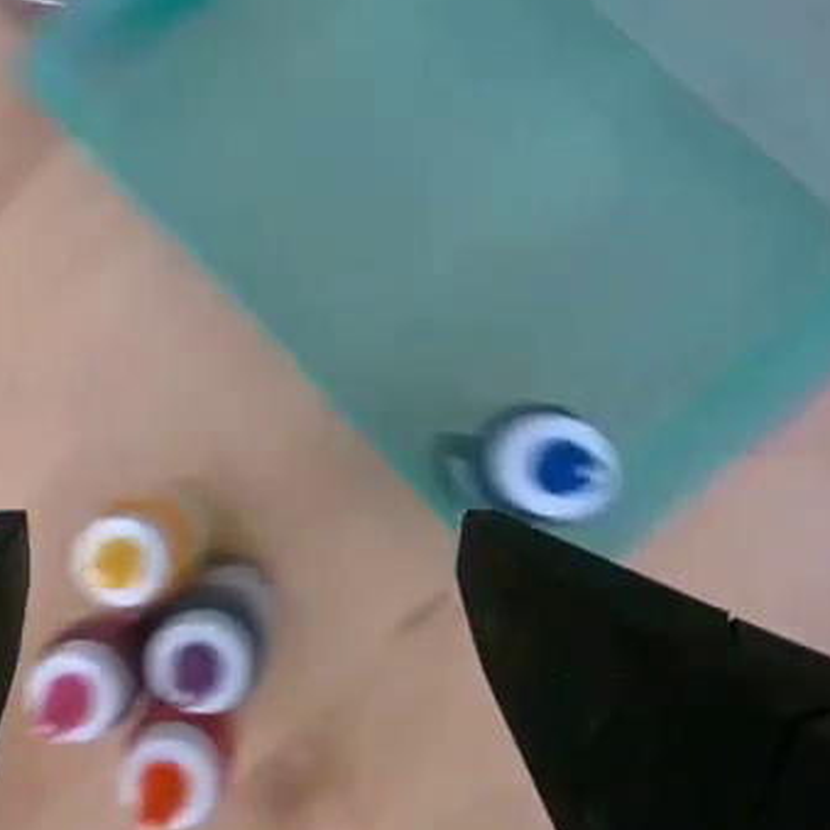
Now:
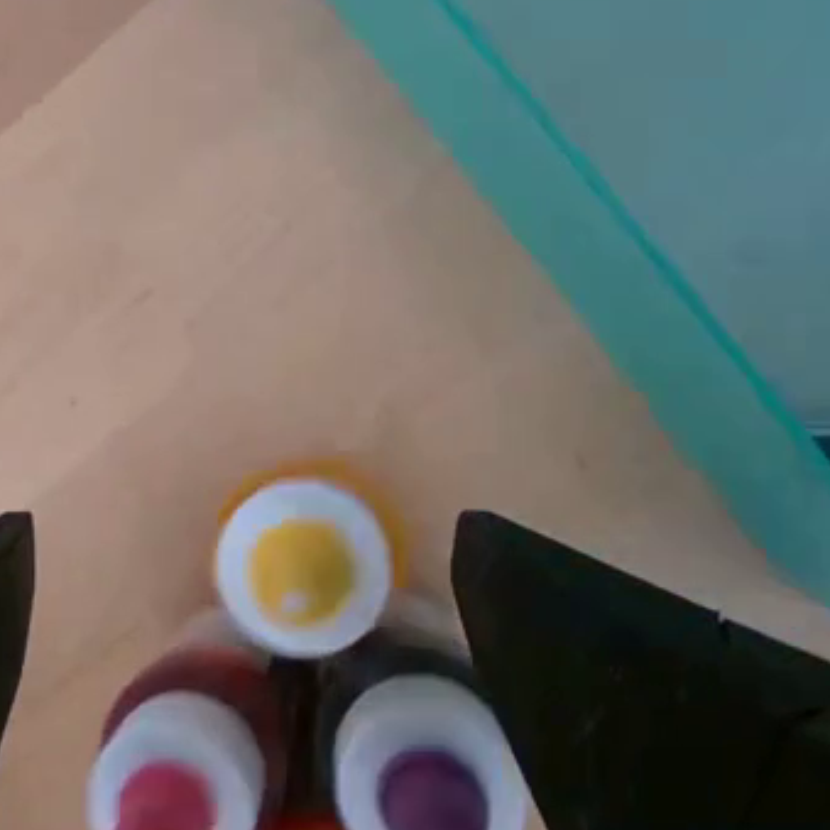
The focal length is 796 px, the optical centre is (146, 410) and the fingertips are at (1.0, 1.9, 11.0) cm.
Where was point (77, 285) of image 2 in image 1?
out of view
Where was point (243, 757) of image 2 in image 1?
[109, 672]
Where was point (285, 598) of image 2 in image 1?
[149, 579]
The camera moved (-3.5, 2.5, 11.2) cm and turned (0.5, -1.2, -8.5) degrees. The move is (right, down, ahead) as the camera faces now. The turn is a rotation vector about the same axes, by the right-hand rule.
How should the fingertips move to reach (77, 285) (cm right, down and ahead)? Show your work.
Match in image 1: out of view, so can't triangulate
Estimated depth ≈ 23.3 cm
Right of the camera = (x - centre x) × depth / focal length = (77 - 146) × 23.3 / 796 = -2.0 cm
Down from the camera = (y - centre y) × depth / focal length = (285 - 410) × 23.3 / 796 = -3.7 cm
Offset = (right, down, depth) - fingertips = (-2.0, -3.7, 23.3) - (1.0, 1.9, 11.0) = (-3.0, -5.6, 12.3) cm
Between the fingers? no
